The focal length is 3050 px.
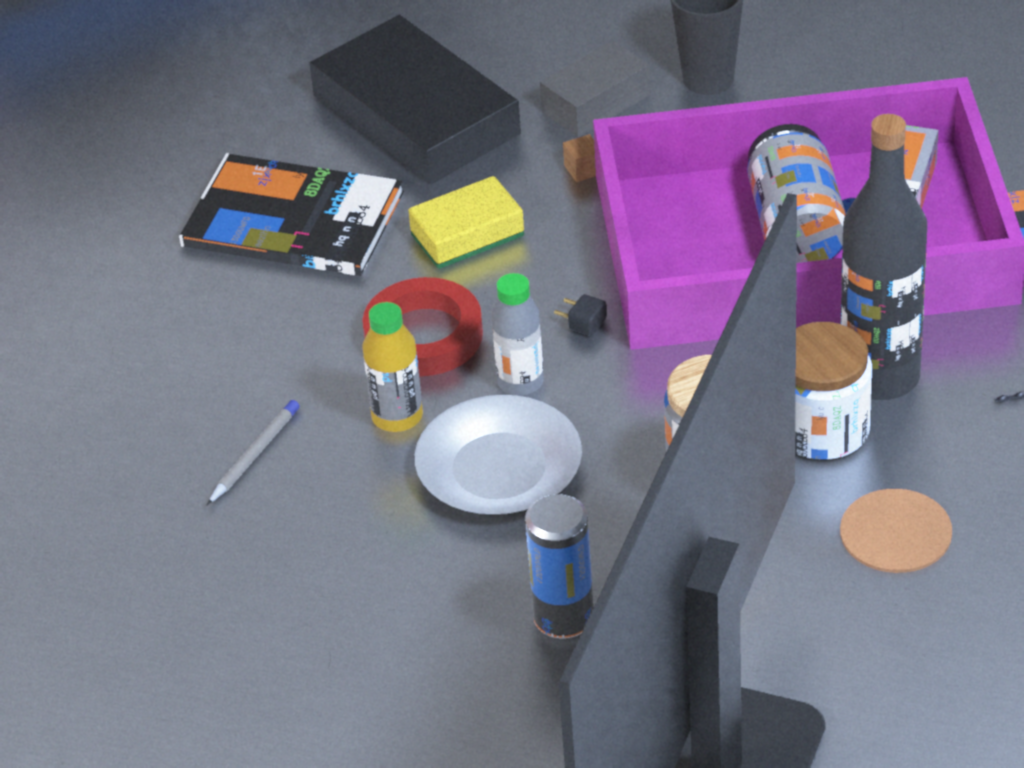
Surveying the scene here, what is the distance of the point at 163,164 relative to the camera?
316.7cm

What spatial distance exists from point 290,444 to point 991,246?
0.688 meters

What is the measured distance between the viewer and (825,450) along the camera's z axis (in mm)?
2787

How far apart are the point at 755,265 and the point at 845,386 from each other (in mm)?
413

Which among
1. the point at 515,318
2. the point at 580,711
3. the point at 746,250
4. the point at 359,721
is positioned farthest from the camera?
the point at 746,250

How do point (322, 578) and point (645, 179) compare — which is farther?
point (645, 179)

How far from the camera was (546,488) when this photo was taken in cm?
278.0

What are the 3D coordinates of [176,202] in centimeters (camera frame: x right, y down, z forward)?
(-34.3, -18.6, 312.2)

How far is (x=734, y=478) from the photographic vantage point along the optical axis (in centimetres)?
241.1

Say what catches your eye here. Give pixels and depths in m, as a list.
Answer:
- jar (803,175): 2.963 m
- box (415,98): 3.148 m

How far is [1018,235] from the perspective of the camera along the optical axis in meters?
2.897

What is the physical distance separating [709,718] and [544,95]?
944 millimetres

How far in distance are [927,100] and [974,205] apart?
0.393ft

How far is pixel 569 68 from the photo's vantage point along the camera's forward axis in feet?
10.422

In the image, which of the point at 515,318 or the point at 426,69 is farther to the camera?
the point at 426,69

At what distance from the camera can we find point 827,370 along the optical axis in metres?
2.741

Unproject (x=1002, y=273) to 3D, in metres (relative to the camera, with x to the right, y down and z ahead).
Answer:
(0.468, -0.105, 2.907)

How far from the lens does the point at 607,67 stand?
3.174m
